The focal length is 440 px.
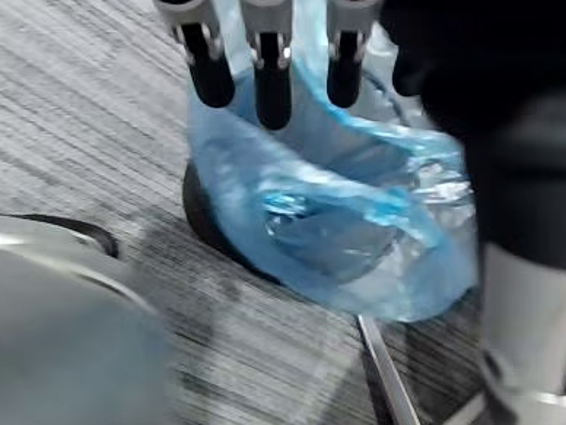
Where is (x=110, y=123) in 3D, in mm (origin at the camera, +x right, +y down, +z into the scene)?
(-206, -107, 539)

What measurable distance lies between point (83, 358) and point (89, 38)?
1.548 feet

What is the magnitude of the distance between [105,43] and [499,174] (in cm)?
57.7

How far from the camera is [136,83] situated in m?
0.55

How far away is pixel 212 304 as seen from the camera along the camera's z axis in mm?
581

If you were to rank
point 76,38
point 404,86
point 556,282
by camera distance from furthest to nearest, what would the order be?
1. point 76,38
2. point 404,86
3. point 556,282

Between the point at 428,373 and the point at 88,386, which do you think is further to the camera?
the point at 428,373

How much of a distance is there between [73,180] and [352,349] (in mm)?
437

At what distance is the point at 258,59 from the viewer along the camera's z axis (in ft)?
0.50

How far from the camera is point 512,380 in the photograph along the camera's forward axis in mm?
70

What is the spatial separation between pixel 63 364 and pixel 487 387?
0.14 metres

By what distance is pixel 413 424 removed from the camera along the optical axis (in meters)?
0.62

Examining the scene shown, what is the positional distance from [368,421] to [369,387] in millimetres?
48

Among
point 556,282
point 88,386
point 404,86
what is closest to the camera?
point 556,282

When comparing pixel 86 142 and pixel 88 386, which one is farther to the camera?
pixel 86 142

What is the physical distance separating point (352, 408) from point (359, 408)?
12 millimetres

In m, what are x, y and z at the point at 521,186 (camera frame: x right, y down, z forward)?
(0.030, -0.003, 0.054)

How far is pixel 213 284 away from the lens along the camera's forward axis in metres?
0.58

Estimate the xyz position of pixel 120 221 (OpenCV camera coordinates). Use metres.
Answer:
(-0.193, 0.009, 0.541)

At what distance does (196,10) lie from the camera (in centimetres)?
12.4

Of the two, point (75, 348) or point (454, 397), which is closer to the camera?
point (75, 348)

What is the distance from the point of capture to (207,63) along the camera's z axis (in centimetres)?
14.9

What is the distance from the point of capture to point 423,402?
0.68 meters
